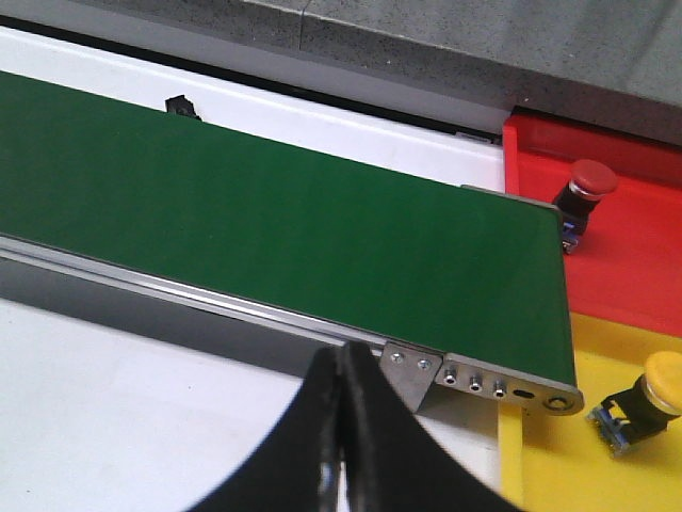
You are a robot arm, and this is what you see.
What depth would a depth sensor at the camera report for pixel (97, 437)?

Somewhere near 12.1 inches.

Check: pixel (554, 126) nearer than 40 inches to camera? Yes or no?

yes

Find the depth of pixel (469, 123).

Maybe 22.3 inches.

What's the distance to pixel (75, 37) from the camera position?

Depth: 23.2 inches.

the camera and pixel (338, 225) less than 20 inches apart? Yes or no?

yes

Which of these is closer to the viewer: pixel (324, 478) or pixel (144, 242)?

It's pixel (324, 478).

